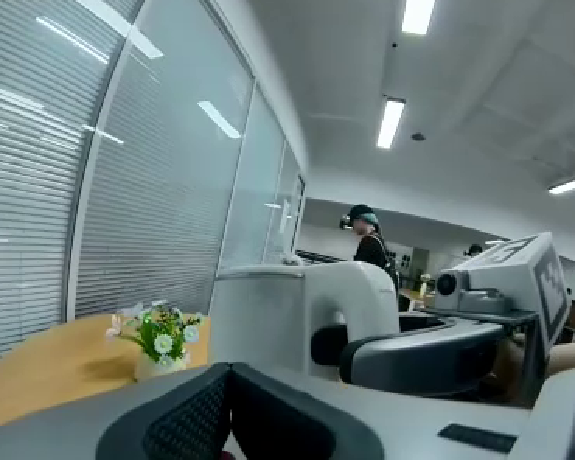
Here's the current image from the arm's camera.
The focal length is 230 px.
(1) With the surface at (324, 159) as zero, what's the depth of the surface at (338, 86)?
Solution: approximately -1.29 metres
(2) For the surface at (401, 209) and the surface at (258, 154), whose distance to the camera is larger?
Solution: the surface at (401, 209)
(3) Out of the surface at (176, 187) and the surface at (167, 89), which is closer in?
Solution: the surface at (167, 89)
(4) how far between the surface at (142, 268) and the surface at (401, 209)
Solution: approximately 4.03 metres
